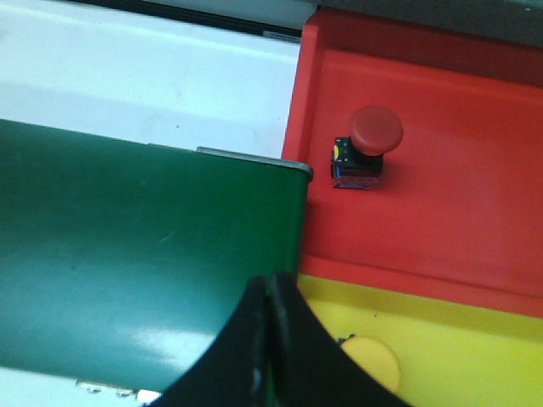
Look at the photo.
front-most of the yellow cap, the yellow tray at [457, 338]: The yellow cap.
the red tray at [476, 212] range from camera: 35cm.
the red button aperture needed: 4cm.
